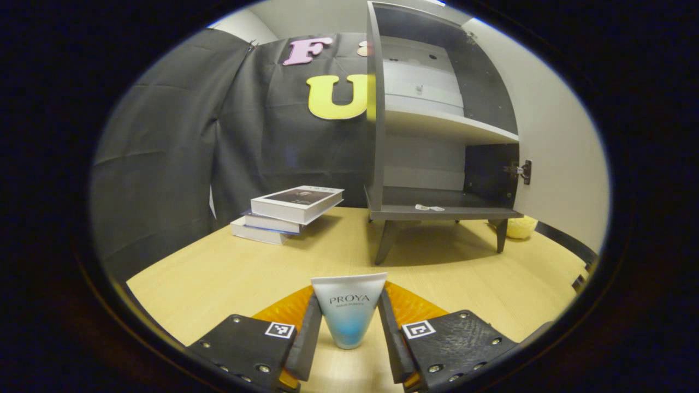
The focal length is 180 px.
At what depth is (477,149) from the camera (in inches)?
7.98

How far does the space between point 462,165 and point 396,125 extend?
0.523 ft

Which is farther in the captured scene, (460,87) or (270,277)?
(460,87)

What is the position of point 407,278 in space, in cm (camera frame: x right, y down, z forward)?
(5.7, 8.6, 14.5)

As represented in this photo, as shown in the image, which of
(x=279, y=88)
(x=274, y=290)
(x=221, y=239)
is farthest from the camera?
(x=279, y=88)

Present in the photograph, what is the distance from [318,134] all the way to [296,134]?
48 millimetres

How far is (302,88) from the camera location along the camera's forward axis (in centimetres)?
32.5

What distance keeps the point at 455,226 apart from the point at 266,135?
1.455 ft

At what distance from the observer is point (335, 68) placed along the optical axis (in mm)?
320

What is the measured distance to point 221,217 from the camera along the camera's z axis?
37.8cm

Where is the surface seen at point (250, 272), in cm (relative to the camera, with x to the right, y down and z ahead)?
(-9.6, 8.0, 13.8)

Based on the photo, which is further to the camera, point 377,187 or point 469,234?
point 469,234

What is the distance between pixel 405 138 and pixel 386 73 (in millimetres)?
144

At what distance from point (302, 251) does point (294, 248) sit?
0.039ft

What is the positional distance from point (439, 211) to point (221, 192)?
46.8 cm

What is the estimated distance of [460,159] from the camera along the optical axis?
0.786 feet

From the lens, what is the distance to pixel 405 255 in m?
0.186

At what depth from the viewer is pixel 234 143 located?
34.2 cm

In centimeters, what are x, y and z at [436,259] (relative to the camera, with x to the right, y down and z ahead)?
(10.3, 7.9, 17.5)

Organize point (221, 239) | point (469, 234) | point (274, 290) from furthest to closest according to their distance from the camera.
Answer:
point (469, 234)
point (221, 239)
point (274, 290)

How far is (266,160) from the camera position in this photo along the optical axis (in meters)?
0.353

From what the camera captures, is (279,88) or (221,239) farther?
(279,88)

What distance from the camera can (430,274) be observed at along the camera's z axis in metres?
0.148
